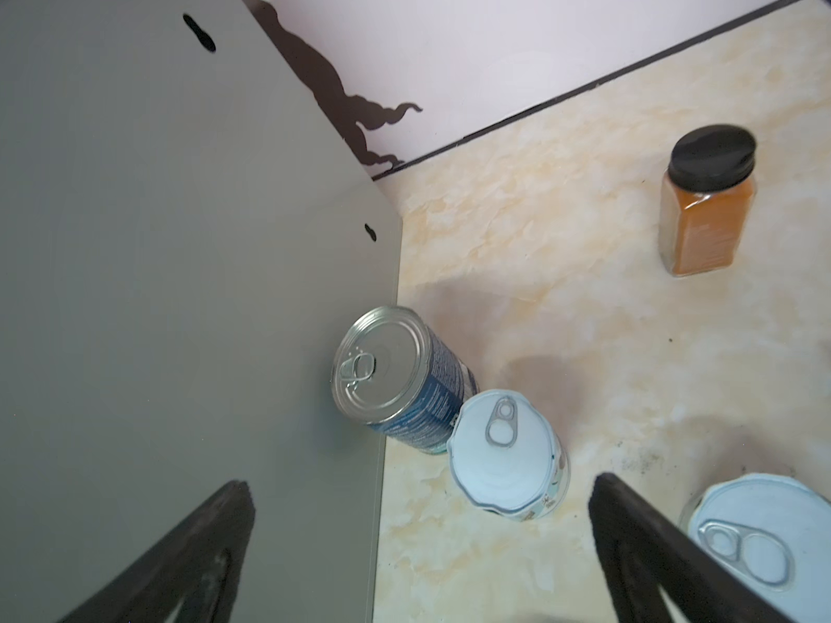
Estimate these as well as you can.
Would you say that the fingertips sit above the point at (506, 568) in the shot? yes
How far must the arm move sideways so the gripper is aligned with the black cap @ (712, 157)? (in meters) 0.184 m to the right
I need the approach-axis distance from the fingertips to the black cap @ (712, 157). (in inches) 6.5 in
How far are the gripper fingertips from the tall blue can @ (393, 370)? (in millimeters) 158 mm
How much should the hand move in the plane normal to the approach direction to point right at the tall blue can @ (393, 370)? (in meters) 0.016 m to the left; 0.072 m down
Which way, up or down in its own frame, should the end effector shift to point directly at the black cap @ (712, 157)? up
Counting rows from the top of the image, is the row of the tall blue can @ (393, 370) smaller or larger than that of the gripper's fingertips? smaller
